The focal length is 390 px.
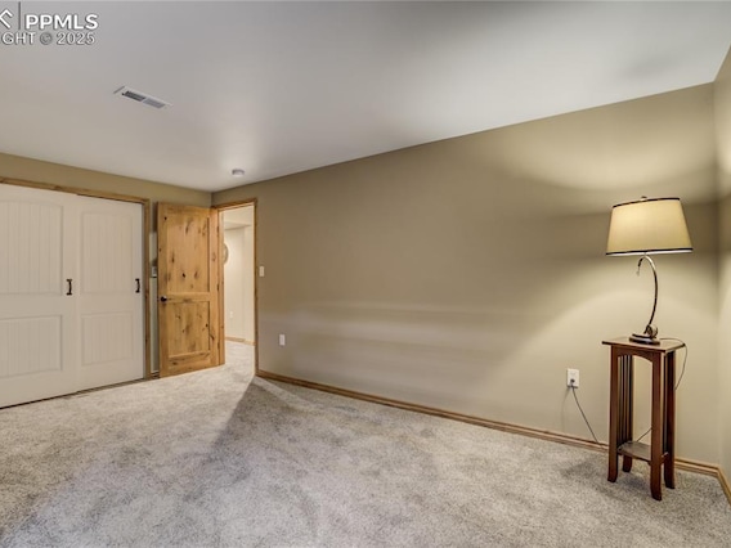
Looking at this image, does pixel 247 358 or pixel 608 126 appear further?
pixel 247 358

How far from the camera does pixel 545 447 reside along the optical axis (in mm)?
2670

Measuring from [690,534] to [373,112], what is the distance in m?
2.78

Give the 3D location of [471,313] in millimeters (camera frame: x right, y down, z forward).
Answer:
(831, 308, 3133)

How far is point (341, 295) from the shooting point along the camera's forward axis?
12.7 ft

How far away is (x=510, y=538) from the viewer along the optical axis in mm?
1734

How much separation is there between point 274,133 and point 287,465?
234 centimetres

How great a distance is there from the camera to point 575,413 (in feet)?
8.91

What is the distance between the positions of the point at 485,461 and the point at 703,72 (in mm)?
2526

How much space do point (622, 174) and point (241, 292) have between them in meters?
6.09

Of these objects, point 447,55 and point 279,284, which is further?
point 279,284

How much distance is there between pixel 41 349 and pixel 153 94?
280 centimetres

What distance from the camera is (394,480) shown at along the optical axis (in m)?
2.19

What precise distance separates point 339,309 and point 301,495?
205cm

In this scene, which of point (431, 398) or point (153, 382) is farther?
point (153, 382)

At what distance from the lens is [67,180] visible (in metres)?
3.75

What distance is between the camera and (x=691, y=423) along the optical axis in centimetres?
238

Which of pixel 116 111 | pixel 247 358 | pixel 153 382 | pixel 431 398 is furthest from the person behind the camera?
pixel 247 358

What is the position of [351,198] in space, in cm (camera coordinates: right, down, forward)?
(-14, -73, 381)

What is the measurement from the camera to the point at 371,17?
67.3 inches

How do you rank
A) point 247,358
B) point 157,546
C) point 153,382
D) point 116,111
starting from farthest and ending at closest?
point 247,358 > point 153,382 > point 116,111 > point 157,546

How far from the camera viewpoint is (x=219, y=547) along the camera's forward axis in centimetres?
163

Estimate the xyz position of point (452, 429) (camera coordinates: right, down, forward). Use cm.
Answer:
(64, 116, 297)
